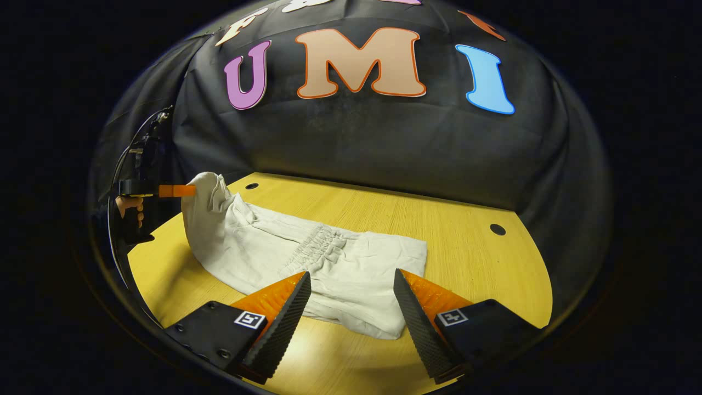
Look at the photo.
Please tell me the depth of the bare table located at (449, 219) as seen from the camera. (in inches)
about 17.1 in
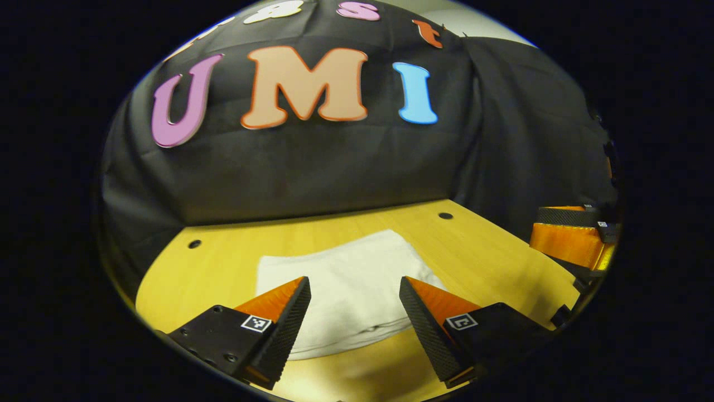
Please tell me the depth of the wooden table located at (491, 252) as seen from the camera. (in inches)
about 13.6 in
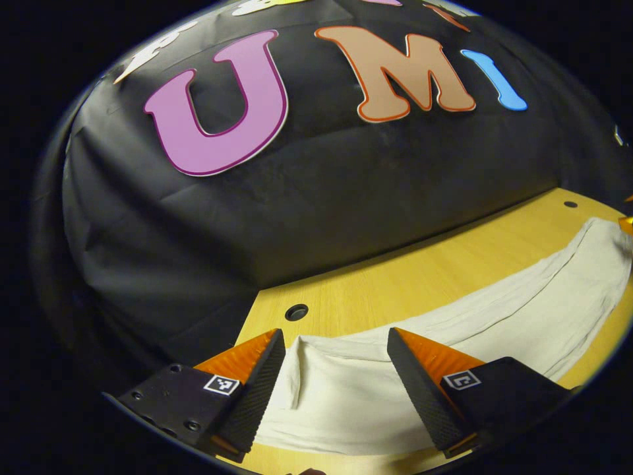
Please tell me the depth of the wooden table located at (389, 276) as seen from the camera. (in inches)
about 15.3 in
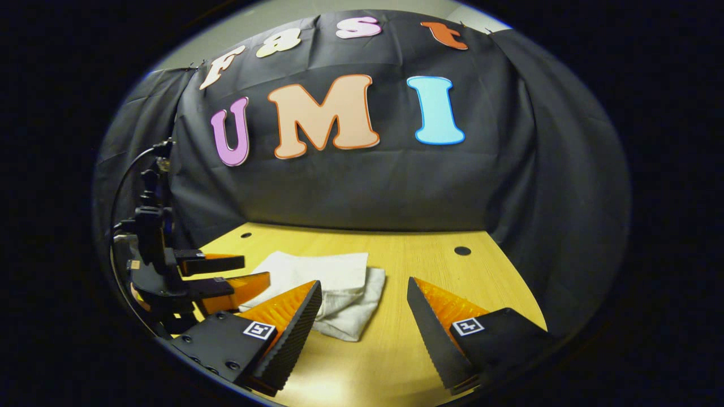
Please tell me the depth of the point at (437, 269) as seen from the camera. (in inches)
about 17.0 in
